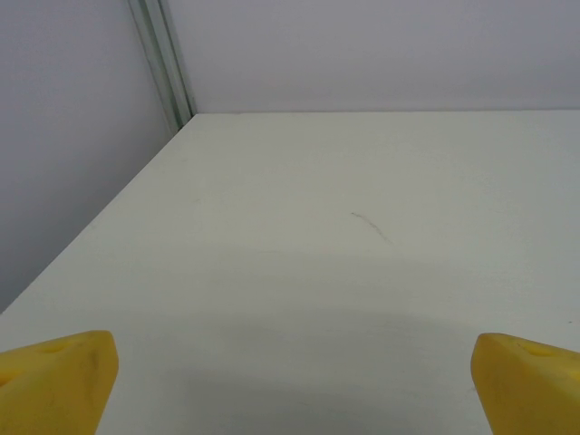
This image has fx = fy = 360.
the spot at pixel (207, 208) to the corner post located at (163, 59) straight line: 29 centimetres.
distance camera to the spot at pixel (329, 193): 31 centimetres.
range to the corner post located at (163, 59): 48 centimetres.
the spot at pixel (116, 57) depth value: 42 centimetres.
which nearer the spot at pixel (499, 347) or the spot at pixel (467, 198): The spot at pixel (499, 347).
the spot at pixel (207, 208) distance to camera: 31 centimetres.
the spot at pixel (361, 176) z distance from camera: 32 centimetres.
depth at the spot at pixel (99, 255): 28 centimetres.
